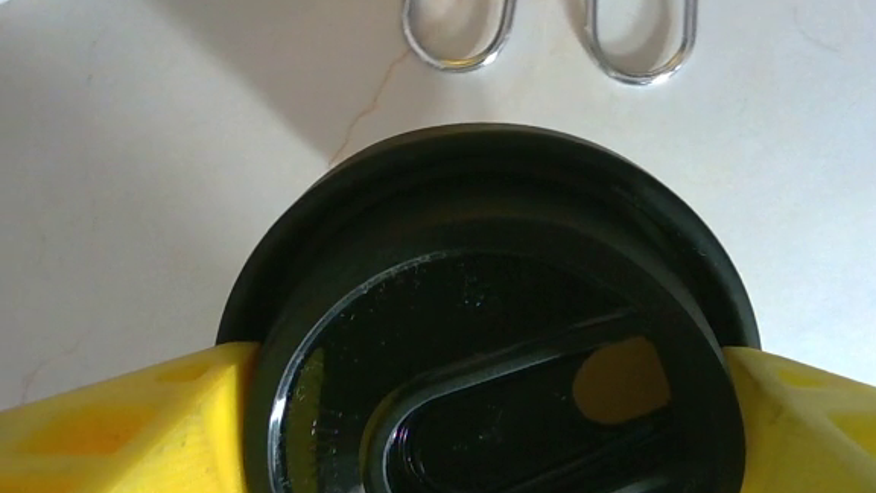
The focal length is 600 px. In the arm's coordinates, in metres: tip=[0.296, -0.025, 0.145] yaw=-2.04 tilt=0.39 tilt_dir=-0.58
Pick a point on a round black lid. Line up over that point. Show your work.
Round black lid: pixel (487, 330)
Spot straight below the gripper: (492, 376)
Gap right in the image ≈ -0.001 m
Gap up in the image ≈ 0.009 m
Image right, in the arm's axes = (cos(yaw), sin(yaw)) = (cos(-2.04), sin(-2.04)) = (-0.452, -0.892)
Image up, in the arm's axes = (-sin(yaw), cos(yaw)) = (0.892, -0.452)
Move = gap right · image right + gap up · image up = -0.001 · (-0.452, -0.892) + 0.009 · (0.892, -0.452) = (0.008, -0.003) m
Target = tip + move = (0.296, -0.025) + (0.008, -0.003) = (0.304, -0.028) m
Distance to move = √(0.008² + (-0.003)²) = 0.009 m
Lined up before moving (within 0.02 m)? 0.009 < 0.02, so yes
